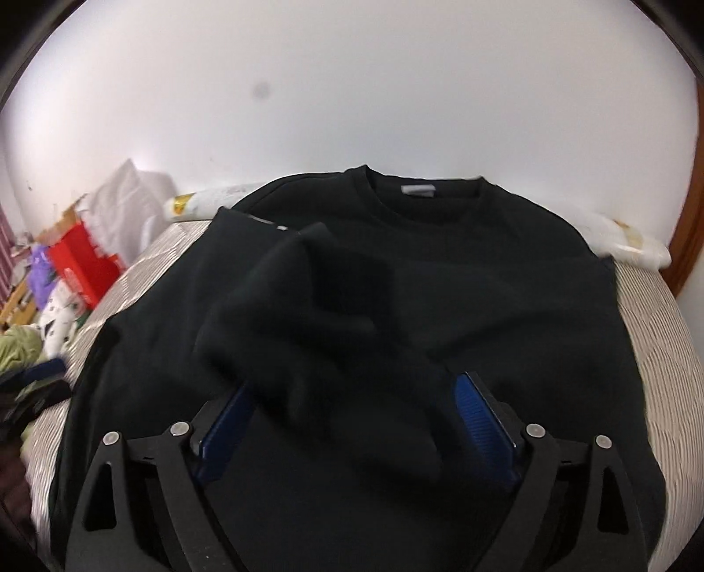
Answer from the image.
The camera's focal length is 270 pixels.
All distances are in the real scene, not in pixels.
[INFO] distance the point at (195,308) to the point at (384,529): 22.3 centimeters
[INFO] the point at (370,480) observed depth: 11.3 centimeters
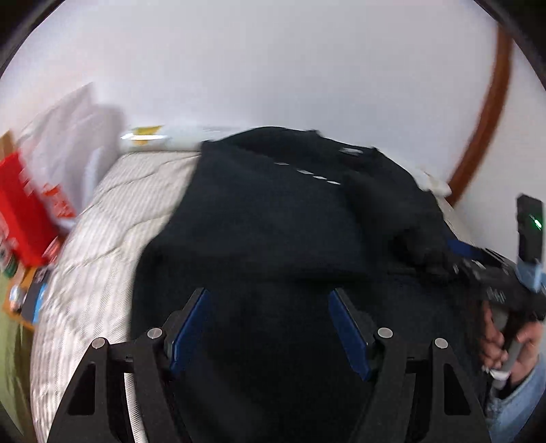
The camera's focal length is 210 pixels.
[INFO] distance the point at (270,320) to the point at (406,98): 52.6 centimeters
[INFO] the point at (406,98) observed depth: 32.8 centimeters
